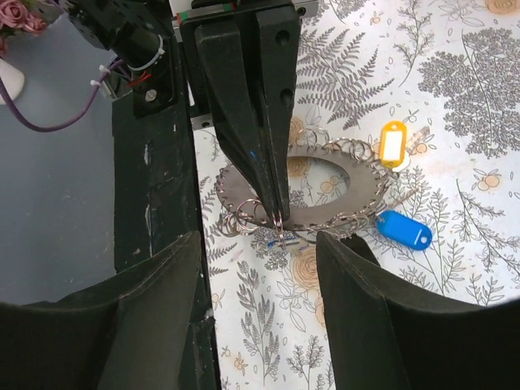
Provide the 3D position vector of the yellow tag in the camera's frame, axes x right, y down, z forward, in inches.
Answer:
(5.0, -2.5, 11.8)
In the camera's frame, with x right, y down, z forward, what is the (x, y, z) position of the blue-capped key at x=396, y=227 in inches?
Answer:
(4.4, 0.9, 10.3)
